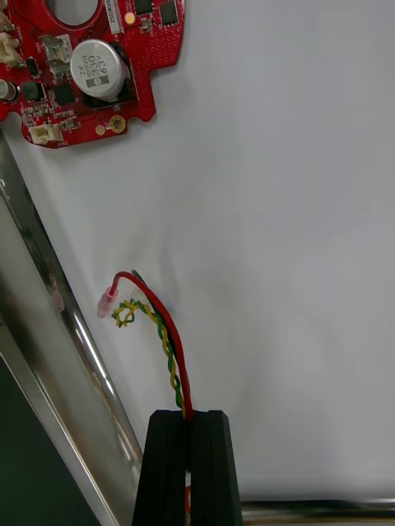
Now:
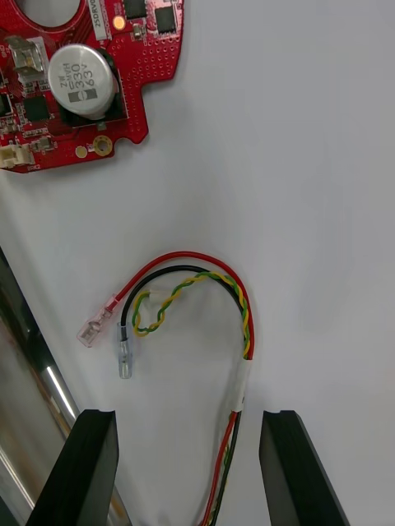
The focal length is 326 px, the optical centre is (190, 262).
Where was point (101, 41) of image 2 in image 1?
[115, 34]
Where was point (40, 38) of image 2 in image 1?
[67, 35]
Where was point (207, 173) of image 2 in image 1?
[206, 146]
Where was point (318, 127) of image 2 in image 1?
[304, 103]
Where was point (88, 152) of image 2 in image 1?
[106, 130]
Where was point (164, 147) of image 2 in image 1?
[170, 124]
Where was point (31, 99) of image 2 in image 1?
[60, 86]
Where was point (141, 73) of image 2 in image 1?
[149, 61]
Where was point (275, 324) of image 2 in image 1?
[268, 283]
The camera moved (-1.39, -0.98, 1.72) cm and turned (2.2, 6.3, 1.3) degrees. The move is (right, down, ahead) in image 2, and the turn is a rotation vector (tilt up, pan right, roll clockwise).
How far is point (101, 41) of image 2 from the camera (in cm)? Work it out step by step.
In image 1: (115, 34)
Lens distortion: too large to triangulate
Depth by eye ≈ 9.1 cm
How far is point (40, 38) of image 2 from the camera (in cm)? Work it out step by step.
In image 1: (67, 35)
Lens distortion: too large to triangulate
Depth by eye ≈ 9.0 cm
